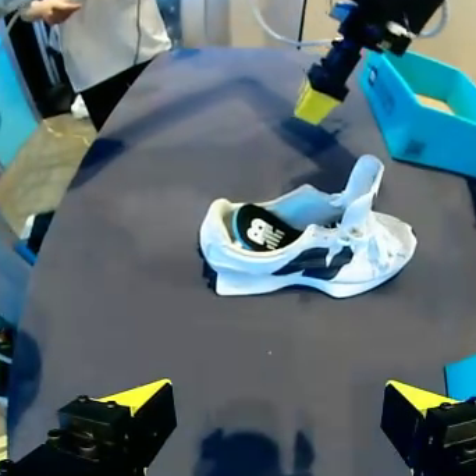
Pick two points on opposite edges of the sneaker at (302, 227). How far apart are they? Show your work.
Real size ≈ 13.6 cm
Edges: (291, 191), (322, 293)
Size in the image = √((322 − 291)² + (293 − 191)²) = 107 px
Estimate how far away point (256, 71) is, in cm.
66.3
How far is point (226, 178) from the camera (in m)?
0.465
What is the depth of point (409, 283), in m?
0.407
